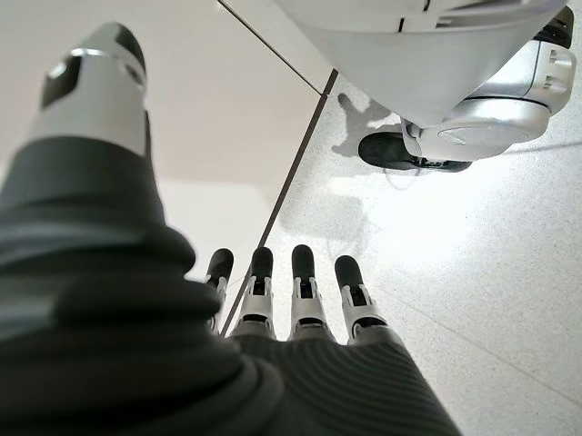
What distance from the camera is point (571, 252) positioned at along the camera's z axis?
0.45 m

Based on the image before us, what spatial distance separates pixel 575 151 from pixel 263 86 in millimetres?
475

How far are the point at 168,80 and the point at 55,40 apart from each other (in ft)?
0.28

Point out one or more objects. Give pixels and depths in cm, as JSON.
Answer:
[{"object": "pale floor", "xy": [472, 272], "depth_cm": 50.2}]

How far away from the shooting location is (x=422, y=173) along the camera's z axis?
519 mm

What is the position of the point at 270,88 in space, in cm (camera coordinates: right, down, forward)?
(-0.2, -14.7, 37.0)

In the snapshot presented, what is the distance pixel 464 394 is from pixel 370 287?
0.23m

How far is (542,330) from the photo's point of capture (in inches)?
18.63

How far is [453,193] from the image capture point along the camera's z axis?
0.50 m

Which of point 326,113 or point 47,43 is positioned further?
point 326,113

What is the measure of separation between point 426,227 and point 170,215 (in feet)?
1.46

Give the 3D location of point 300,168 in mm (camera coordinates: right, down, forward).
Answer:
(61, -72, 608)

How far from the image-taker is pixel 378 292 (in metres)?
0.57

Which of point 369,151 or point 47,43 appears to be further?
point 369,151

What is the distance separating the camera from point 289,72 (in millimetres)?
392

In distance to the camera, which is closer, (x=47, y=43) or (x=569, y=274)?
(x=47, y=43)

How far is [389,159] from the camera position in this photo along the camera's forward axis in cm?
50.9

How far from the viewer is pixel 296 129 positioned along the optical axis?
1.619 feet
